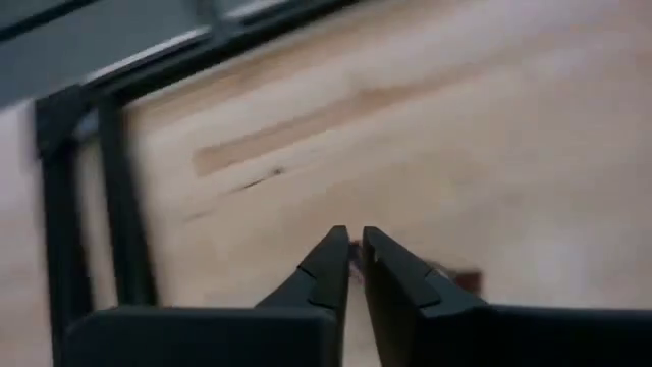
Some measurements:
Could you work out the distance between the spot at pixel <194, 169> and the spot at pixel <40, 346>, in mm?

Around 174 mm, point to point.

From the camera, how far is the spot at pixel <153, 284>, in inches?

9.9 in from the camera.

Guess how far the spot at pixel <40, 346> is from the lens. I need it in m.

That's 0.248 m.

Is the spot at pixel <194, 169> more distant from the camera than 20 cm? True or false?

True.

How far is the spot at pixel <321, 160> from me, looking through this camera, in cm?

Estimated at 25.2 cm.

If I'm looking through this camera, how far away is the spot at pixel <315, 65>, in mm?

I'd say 272 mm.

